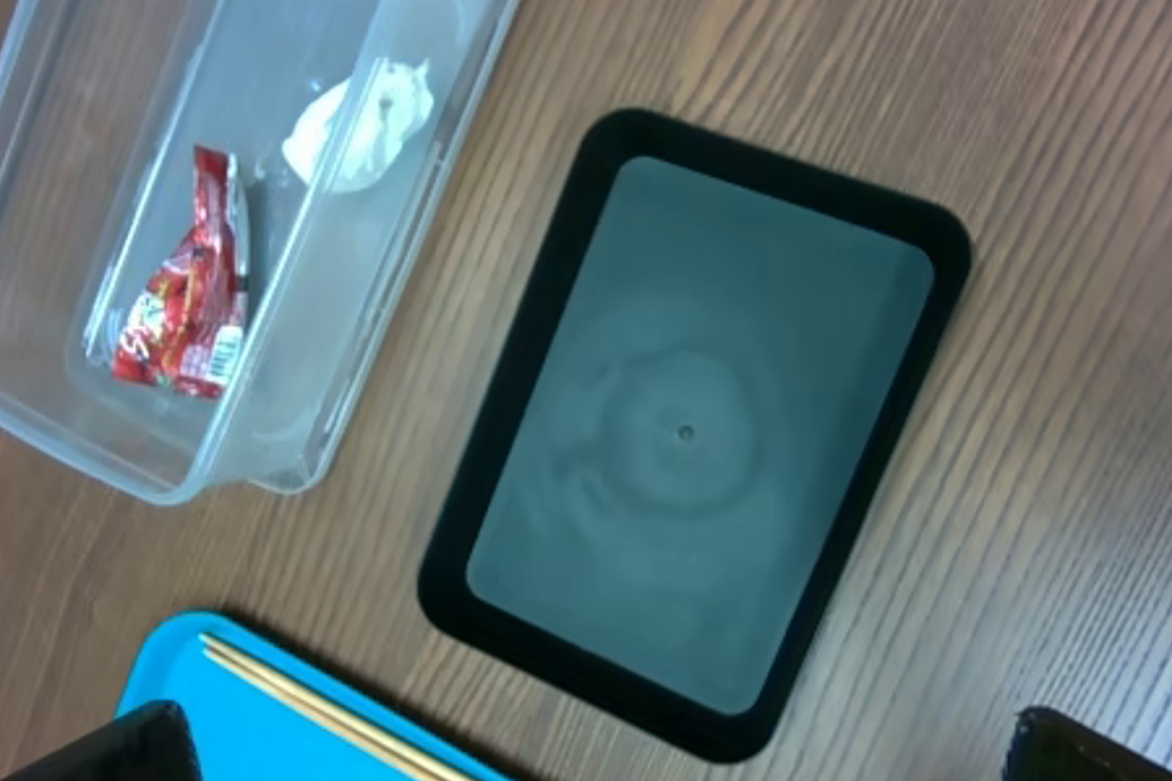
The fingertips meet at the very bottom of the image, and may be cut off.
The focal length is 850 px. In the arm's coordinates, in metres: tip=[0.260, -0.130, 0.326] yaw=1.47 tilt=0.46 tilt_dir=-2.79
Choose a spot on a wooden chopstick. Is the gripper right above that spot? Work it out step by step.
Wooden chopstick: pixel (431, 771)
Going straight down, the gripper lands at: (740, 502)
Offset right in the image ≈ -0.162 m
Offset up in the image ≈ -0.151 m
Image right, in the arm's axes = (cos(yaw), sin(yaw)) = (cos(1.47), sin(1.47)) = (0.101, 0.995)
Image up, in the arm's axes = (-sin(yaw), cos(yaw)) = (-0.995, 0.101)
Move = offset right × image right + offset up × image up = -0.162 × (0.101, 0.995) + (-0.151) × (-0.995, 0.101) = (0.134, -0.176) m
Goal = tip + move = (0.260, -0.130) + (0.134, -0.176) = (0.394, -0.306) m
Distance to move = √(0.134² + (-0.176)²) = 0.221 m
Lined up (within 0.02 m)? 0.221 ≥ 0.02, so no
